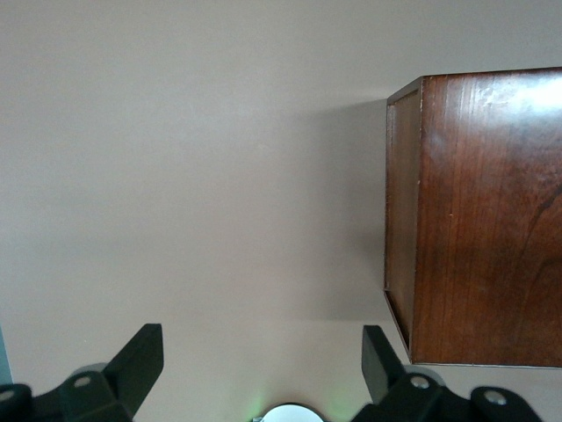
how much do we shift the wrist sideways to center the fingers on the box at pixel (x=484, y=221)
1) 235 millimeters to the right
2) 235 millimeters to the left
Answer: 1
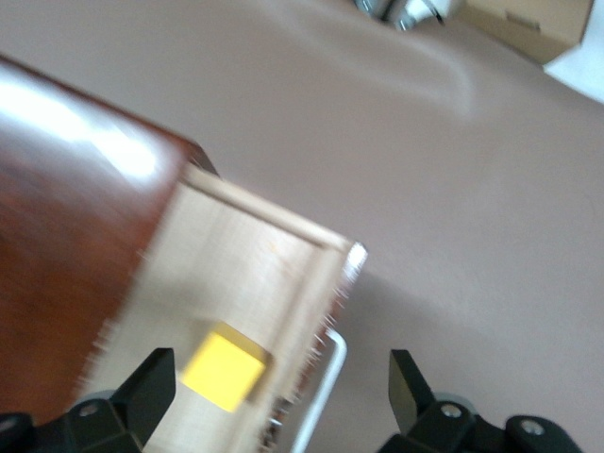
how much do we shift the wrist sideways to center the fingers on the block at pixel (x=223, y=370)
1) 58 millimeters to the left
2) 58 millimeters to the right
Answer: 1
